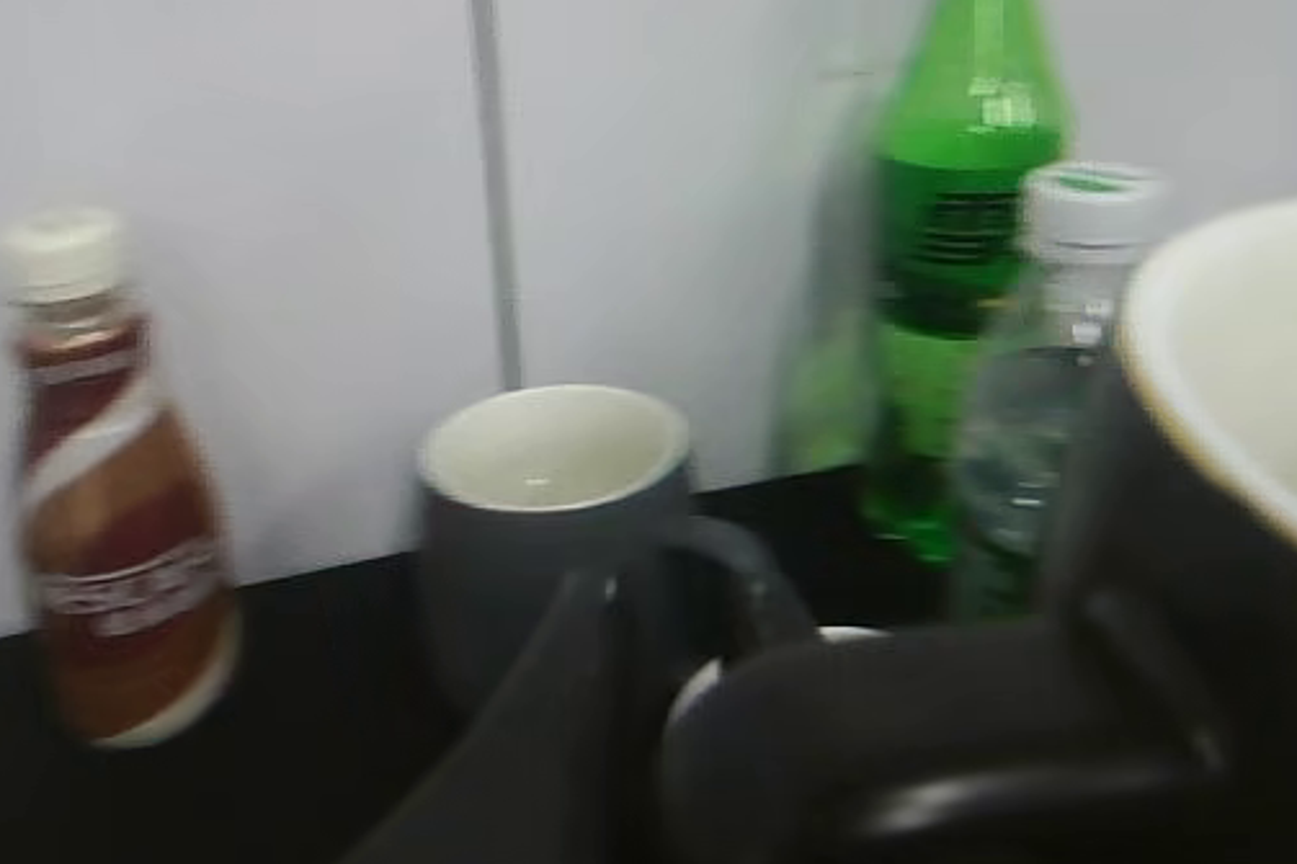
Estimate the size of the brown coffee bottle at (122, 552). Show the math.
Actual size ~ 15.8 cm
Edges: (48, 217), (164, 738)
Apparent size = sqrt((164 - 48)**2 + (738 - 217)**2) = 534 px
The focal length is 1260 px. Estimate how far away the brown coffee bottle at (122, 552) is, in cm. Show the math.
Distance = focal length * actual size / apparent size = 1260 * 15.8 / 534 = 37.3 cm
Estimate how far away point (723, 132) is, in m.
0.453
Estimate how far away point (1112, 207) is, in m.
0.300
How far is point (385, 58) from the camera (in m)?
0.407
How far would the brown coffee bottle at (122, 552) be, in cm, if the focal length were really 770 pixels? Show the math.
Distance = focal length * actual size / apparent size = 770 * 15.8 / 534 = 22.8 cm
